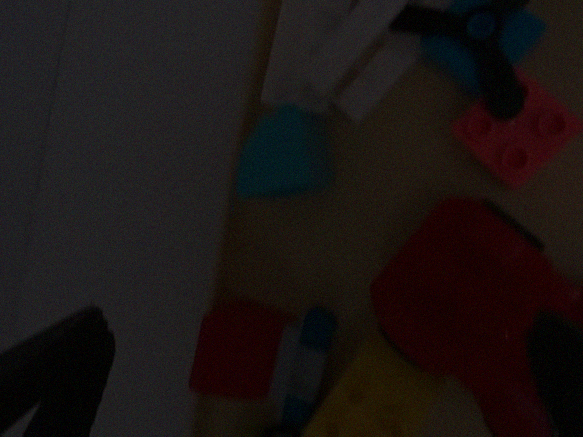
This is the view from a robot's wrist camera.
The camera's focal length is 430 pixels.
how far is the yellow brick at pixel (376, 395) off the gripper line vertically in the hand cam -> 2.9 inches down
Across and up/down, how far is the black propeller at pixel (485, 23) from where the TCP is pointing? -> 2.4 inches to the right; 2.2 inches up
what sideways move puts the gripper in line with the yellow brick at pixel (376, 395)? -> 0.9 inches to the right
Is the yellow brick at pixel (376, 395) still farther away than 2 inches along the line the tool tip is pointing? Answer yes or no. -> no
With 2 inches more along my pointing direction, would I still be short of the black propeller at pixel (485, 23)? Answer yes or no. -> yes
